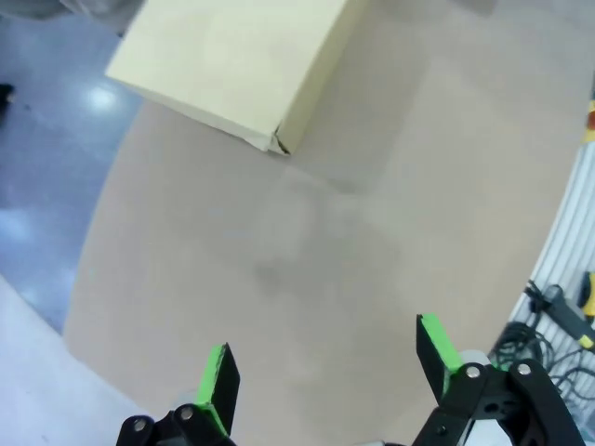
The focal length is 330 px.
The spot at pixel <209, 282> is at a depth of 43.1 centimeters.
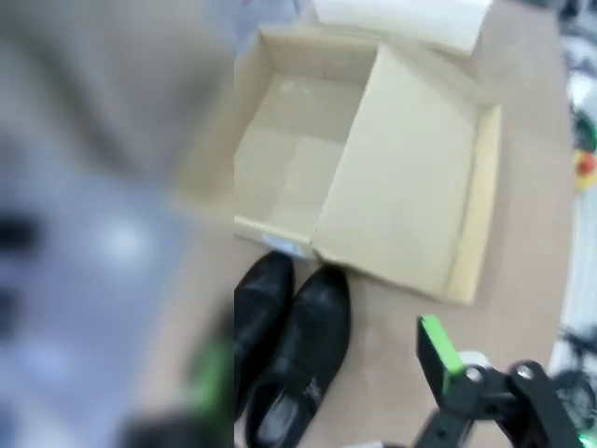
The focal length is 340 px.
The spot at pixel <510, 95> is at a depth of 50.0 centimeters.
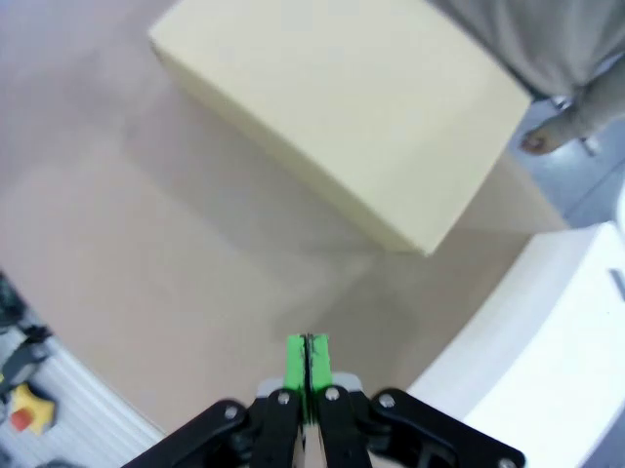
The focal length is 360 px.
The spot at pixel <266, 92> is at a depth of 28.8 centimeters.
